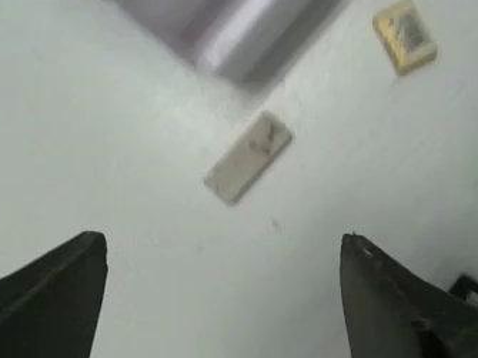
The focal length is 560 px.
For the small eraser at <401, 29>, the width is 22 mm.
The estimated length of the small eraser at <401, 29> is 34 mm.
